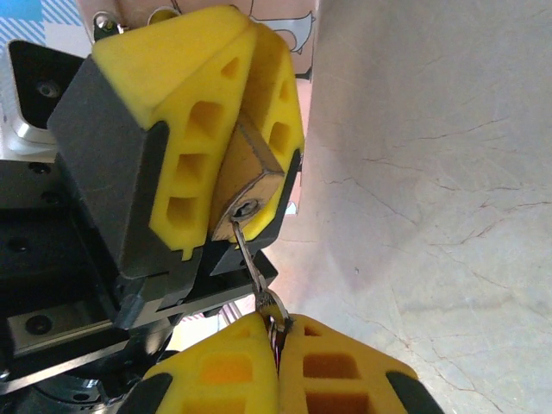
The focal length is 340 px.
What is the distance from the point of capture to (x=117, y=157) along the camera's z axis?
0.08 m

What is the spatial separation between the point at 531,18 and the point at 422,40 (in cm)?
4.9

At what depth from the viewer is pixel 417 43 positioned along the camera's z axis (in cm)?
16.1

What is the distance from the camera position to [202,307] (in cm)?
11.7

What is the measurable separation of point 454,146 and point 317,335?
0.11 metres

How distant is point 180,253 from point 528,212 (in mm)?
120

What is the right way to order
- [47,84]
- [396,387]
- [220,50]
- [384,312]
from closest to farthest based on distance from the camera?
[396,387]
[220,50]
[47,84]
[384,312]

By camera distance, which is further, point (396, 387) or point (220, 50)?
point (220, 50)

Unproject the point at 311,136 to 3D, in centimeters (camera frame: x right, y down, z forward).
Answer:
(3.1, -5.6, 26.6)

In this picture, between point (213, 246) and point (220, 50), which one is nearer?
point (220, 50)

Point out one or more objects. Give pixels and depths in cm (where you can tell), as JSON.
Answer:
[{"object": "key", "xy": [254, 272]}, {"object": "padlock", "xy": [250, 172], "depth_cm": 8.6}]

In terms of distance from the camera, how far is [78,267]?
0.325 ft

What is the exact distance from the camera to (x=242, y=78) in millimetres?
85

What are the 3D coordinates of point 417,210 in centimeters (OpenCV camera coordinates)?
(7.3, 0.1, 16.8)

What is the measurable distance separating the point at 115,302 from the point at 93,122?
0.163 ft

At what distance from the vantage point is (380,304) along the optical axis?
0.657ft

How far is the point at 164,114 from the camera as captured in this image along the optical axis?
7.3 centimetres

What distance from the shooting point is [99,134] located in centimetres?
8.4
